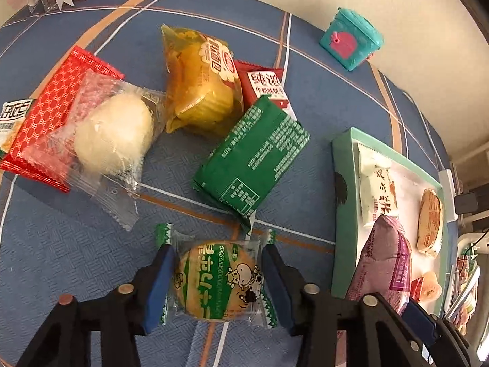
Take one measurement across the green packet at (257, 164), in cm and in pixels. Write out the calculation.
Physical size: about 4.2 cm
Edge pixels: (225, 137), (278, 181)
Apparent size = sqrt((278 - 225)^2 + (181 - 137)^2) = 69 px
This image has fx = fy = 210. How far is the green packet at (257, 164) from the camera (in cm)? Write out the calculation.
Depth = focal length * physical size / apparent size = 210 * 4.2 / 69 = 12.8 cm
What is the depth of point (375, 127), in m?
0.212
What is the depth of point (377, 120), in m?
0.218
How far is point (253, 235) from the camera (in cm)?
14.9
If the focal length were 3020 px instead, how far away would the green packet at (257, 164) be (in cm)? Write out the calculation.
Depth = focal length * physical size / apparent size = 3020 * 4.2 / 69 = 183.8 cm
